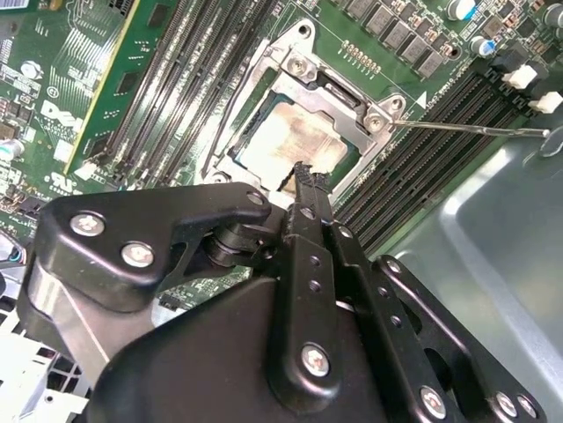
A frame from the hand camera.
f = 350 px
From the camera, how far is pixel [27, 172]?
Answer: About 18.5 cm
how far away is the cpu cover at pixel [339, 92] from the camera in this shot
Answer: About 16.1 cm
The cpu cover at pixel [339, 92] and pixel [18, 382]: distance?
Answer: About 25.2 cm
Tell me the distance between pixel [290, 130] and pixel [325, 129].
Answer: About 1.7 cm
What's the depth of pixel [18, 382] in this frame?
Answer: About 21.2 cm
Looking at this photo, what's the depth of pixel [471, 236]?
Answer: About 17.8 cm
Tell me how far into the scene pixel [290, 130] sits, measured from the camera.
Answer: About 16.8 cm
